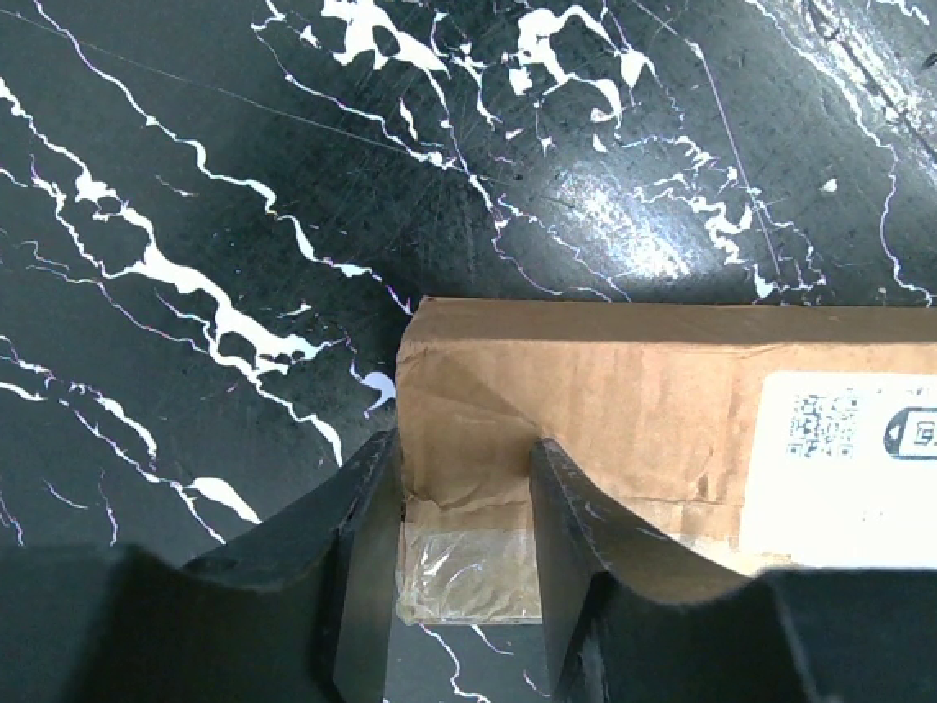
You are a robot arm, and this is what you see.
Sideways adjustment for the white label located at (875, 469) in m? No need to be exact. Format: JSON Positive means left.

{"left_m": -0.09}

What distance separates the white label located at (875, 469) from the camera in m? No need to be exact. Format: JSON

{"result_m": 0.15}

